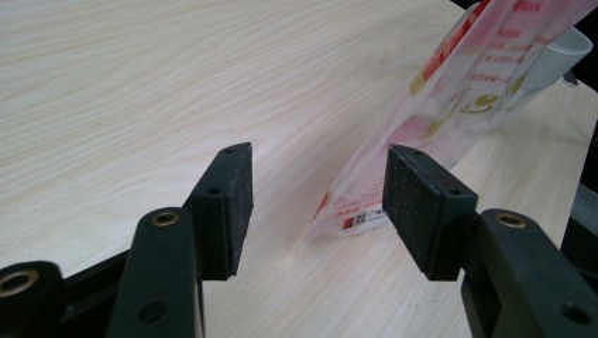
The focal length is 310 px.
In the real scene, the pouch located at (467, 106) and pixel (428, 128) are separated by 2.9 centimeters, point to point.
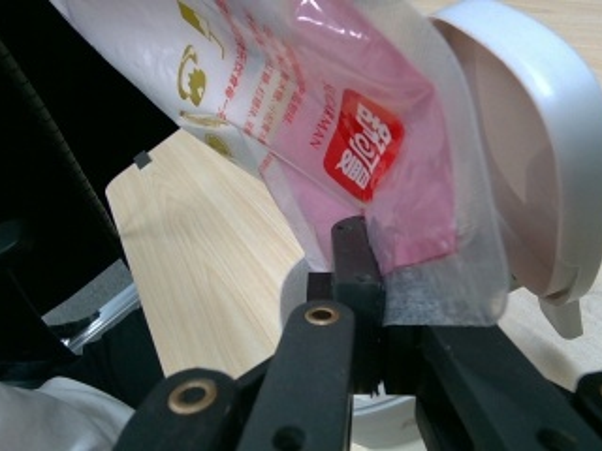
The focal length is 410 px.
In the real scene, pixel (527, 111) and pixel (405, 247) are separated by 3.6 centimeters, point to point.
